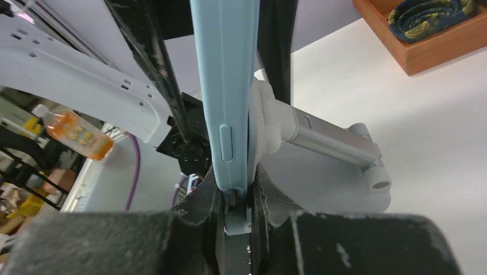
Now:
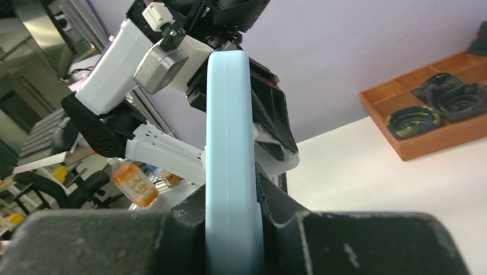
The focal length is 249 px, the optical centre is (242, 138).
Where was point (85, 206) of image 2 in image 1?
[63, 158]
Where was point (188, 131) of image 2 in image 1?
[130, 63]
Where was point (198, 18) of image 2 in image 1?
out of view
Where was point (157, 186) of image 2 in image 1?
[110, 135]
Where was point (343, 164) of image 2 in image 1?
[327, 87]
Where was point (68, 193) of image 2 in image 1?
[42, 146]
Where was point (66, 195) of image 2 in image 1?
[41, 149]
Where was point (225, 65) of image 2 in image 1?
moved
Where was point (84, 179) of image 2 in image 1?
hidden
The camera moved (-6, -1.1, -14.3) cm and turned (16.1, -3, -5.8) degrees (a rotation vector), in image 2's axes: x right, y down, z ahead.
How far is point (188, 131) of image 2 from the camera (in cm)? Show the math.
In image 1: (130, 63)
Lens distortion: small
With the camera's turn undone = (130, 63) rotated by (-16.1, 3, 5.8) degrees = (154, 126)
Parallax in x = 154 - 188 = -34 px
Pixels from centre = 154 - 242 = -88 px
Depth = (focal length * move right - pixels from centre * move ahead) / parallax = (249 * (-6) - (-88) * (-14.3)) / (-34) = (-1494 - 1258.4) / (-34) = -2752.4 / (-34) = 81.0 cm
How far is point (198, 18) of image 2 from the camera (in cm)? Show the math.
In image 1: out of view, so can't triangulate
Estimated depth ≈ 28.6 cm
